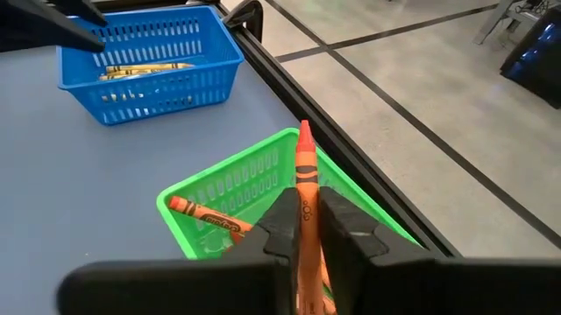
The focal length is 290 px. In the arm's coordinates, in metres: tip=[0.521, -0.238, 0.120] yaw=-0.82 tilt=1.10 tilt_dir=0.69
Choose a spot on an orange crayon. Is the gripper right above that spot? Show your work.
Orange crayon: at (304, 171)
Going straight down, the gripper lands at: (307, 205)
Offset right in the picture ≈ -0.002 m
Offset up in the picture ≈ 0.006 m
Picture right, in the arm's axes = (cos(yaw), sin(yaw)) = (cos(-0.82), sin(-0.82)) = (0.682, -0.731)
Picture up, in the arm's axes = (-sin(yaw), cos(yaw)) = (0.731, 0.682)
Move = offset right * picture right + offset up * picture up = -0.002 * (0.682, -0.731) + 0.006 * (0.731, 0.682) = (0.003, 0.006) m
Target = tip + move = (0.521, -0.238) + (0.003, 0.006) = (0.524, -0.232) m
Distance to move = sqrt(0.003^2 + 0.006^2) = 0.007 m
Lined up (within 0.02 m)? 0.007 < 0.02, so yes
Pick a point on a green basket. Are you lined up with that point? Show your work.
Green basket: at (254, 188)
Going straight down, the gripper lands at: (307, 205)
Offset right in the picture ≈ -0.019 m
Offset up in the picture ≈ 0.074 m
Picture right, in the arm's axes = (cos(yaw), sin(yaw)) = (cos(-0.82), sin(-0.82)) = (0.682, -0.731)
Picture up, in the arm's axes = (-sin(yaw), cos(yaw)) = (0.731, 0.682)
Move = offset right * picture right + offset up * picture up = -0.019 * (0.682, -0.731) + 0.074 * (0.731, 0.682) = (0.041, 0.064) m
Target = tip + move = (0.521, -0.238) + (0.041, 0.064) = (0.562, -0.174) m
Distance to move = sqrt(0.041^2 + 0.064^2) = 0.076 m
Lined up (within 0.02 m)? 0.076 >= 0.02, so no
